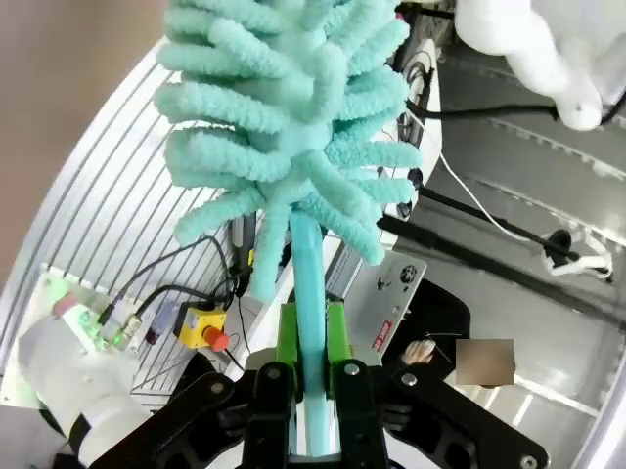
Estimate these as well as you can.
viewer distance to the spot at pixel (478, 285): 2299 millimetres
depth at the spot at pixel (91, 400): 321 millimetres
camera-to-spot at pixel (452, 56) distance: 2999 millimetres
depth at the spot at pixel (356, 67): 100 millimetres
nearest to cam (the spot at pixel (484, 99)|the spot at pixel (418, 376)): the spot at pixel (418, 376)
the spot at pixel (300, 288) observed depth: 113 millimetres
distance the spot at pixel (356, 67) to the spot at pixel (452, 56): 3650 millimetres
